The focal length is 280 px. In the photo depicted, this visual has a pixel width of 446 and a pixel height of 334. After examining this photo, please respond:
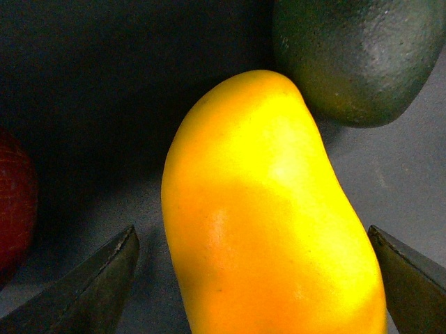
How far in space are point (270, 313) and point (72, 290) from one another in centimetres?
4.9

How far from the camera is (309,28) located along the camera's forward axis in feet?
0.284

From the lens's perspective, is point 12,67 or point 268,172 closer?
point 268,172

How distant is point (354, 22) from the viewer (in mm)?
80

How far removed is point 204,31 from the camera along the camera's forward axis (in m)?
0.132

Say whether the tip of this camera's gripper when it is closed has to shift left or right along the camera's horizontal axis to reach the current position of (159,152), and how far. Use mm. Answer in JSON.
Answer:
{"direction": "left", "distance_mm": 37}

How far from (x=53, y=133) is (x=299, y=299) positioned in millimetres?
124

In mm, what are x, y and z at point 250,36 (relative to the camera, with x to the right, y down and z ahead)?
(13, -64, 132)

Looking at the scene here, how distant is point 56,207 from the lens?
12.4 cm

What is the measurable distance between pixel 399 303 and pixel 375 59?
7.4 centimetres

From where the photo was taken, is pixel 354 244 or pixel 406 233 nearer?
pixel 354 244

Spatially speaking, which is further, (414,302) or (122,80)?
(122,80)

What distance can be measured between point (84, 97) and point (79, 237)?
0.064 m

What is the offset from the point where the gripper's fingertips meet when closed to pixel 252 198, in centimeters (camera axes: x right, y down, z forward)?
(0.0, -1.5, -2.8)

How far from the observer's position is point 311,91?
93 millimetres

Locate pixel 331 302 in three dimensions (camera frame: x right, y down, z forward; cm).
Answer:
(2.7, 3.3, 6.9)

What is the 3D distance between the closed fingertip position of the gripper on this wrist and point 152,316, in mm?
59

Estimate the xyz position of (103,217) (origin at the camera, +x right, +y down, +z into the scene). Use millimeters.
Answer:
(-54, 21, 124)

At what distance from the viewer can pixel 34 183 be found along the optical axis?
0.339 feet

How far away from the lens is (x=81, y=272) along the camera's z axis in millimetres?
73

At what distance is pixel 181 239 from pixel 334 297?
0.043m

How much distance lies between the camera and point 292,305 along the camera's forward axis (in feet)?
0.225

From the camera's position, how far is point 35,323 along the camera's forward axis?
0.192 feet

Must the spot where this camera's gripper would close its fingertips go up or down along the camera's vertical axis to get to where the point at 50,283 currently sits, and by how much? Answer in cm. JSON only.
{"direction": "down", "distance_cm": 2.7}

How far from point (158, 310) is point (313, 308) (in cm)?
7.6
